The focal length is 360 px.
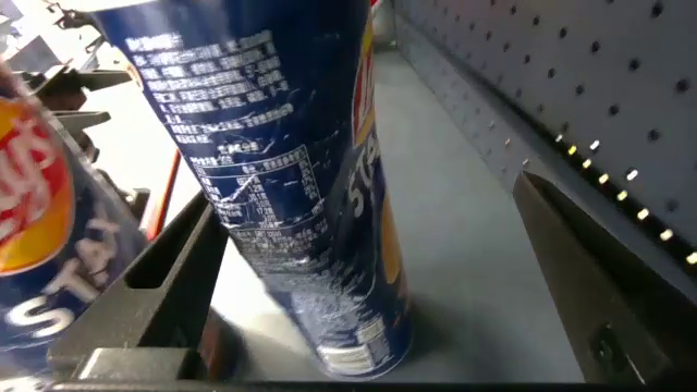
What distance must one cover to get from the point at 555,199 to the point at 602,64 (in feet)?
0.459

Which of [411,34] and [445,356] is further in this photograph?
[411,34]

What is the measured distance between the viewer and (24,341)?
0.112 metres

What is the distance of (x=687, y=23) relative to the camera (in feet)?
0.485

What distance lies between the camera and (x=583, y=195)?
206 mm

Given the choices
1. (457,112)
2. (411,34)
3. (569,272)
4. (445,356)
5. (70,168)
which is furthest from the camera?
(411,34)

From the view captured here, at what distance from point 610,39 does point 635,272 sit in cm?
16.1

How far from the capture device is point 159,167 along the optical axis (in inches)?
15.58

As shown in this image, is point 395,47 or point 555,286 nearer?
point 555,286

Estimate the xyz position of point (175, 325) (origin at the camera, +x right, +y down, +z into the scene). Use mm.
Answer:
(-39, 30, 80)

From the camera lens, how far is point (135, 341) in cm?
6.6

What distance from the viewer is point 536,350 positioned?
0.198 m

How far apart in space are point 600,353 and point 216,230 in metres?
0.101

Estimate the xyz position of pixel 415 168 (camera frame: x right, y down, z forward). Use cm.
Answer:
(6.2, -2.4, 32.3)

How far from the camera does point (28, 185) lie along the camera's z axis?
10.5cm

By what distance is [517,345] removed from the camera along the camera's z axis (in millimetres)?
201

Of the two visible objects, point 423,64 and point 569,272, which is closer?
point 569,272

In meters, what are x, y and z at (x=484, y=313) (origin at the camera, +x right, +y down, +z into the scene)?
(0.085, 0.073, 0.219)

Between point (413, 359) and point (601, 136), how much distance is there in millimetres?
168

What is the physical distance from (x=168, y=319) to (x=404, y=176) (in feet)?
0.858

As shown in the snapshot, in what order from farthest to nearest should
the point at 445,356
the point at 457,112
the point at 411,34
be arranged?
the point at 411,34 > the point at 457,112 > the point at 445,356

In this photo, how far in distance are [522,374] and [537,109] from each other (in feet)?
0.569

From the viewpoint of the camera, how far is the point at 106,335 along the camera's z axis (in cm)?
6.7
